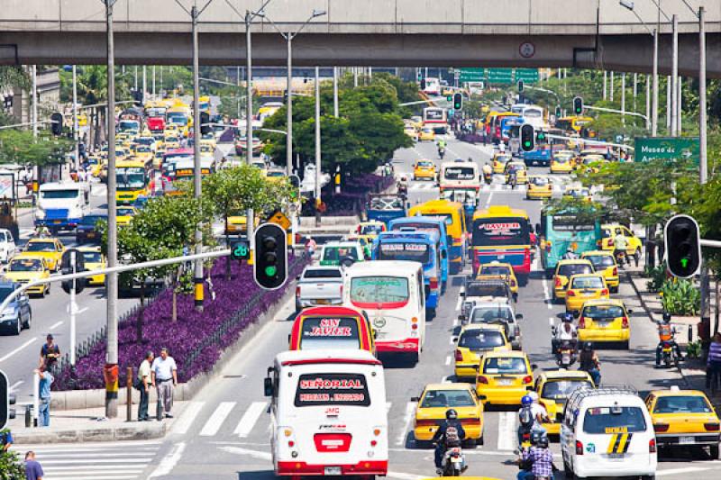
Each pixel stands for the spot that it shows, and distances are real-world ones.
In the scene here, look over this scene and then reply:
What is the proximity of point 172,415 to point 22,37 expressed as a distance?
24.6 meters

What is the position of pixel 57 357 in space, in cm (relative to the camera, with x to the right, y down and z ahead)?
(-786, 304, 4509)

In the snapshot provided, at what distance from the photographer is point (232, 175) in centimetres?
6353

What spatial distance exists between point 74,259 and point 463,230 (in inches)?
1426

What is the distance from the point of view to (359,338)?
140ft

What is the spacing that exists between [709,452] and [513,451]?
4.23 meters

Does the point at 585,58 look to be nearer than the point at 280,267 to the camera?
No

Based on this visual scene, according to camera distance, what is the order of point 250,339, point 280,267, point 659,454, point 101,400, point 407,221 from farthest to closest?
point 407,221
point 250,339
point 101,400
point 659,454
point 280,267

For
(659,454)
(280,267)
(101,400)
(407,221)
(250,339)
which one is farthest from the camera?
(407,221)

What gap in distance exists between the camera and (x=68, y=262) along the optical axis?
36.9m

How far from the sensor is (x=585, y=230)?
7069 cm

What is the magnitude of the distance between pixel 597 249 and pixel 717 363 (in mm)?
27860

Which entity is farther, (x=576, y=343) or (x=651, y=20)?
(x=651, y=20)

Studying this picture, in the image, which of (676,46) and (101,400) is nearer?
(101,400)

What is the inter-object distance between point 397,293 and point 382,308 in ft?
1.98

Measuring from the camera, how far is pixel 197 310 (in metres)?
53.9

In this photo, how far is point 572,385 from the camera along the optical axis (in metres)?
39.1

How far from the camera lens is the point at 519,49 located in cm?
6275

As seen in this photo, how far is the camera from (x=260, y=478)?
34.2 meters

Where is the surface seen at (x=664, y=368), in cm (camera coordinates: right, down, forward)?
(854, 362, 4884)

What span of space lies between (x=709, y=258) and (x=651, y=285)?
71.6 feet

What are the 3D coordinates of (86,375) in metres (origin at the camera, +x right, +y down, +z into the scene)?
(-6.87, 3.39, 43.69)

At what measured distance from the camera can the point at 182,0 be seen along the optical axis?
62219mm
